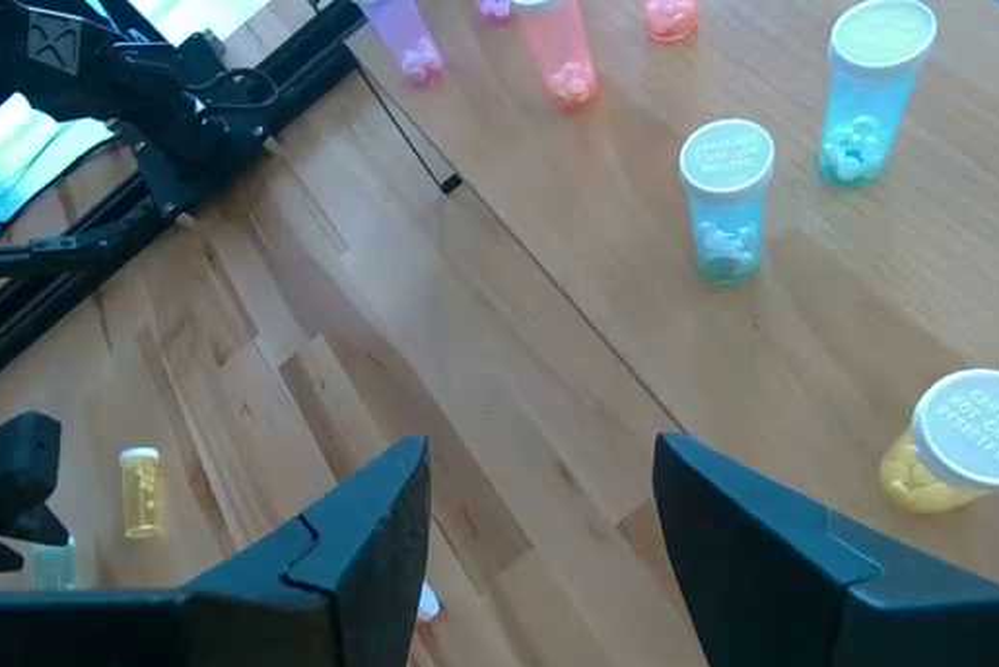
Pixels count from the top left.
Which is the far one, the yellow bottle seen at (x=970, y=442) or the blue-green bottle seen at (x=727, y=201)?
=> It would be the blue-green bottle.
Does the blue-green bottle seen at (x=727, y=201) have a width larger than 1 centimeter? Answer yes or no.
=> yes
